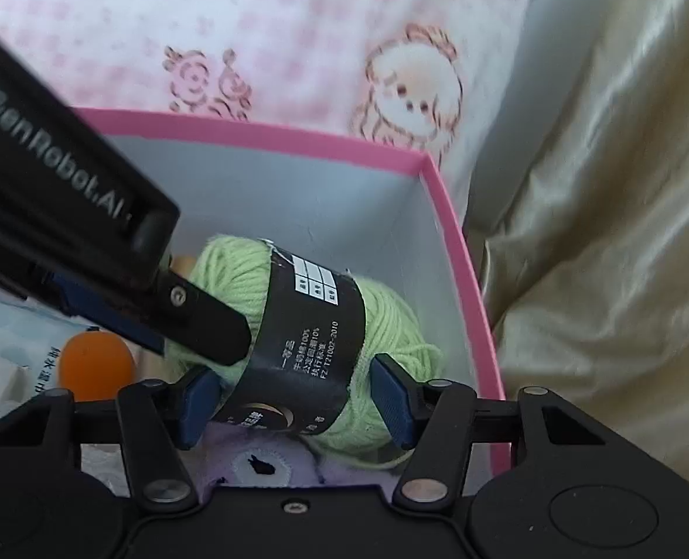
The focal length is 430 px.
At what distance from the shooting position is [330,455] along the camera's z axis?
0.178m

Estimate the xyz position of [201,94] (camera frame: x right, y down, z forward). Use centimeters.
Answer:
(-10.4, -13.8, 29.2)

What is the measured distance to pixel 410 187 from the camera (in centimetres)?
21.9

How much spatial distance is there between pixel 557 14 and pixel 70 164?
2.033 ft

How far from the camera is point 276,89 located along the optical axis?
29.6 centimetres

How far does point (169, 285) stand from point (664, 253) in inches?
16.14

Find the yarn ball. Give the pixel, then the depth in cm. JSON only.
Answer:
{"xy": [382, 329], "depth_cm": 17.3}

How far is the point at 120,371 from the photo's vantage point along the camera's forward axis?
0.179 meters

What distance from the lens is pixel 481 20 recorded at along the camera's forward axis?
12.60 inches

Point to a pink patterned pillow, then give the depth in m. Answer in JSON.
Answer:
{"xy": [241, 7], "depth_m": 0.278}

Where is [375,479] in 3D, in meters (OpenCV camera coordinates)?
(0.015, 0.085, 0.173)

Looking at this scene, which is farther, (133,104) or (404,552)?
(133,104)

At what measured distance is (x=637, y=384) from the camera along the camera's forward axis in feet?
1.217

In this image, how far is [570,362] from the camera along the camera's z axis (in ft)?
1.463

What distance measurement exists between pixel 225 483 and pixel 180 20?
31.4 centimetres

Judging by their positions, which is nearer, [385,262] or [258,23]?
[385,262]

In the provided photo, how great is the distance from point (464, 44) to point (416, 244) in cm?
22.5

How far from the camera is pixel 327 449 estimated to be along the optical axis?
17.7 centimetres
